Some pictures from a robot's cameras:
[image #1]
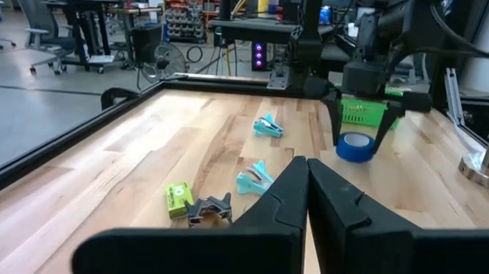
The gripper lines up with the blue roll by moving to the right.
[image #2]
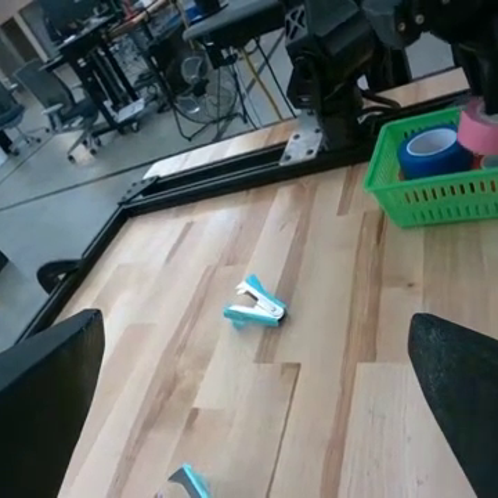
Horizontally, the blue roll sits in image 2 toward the right.
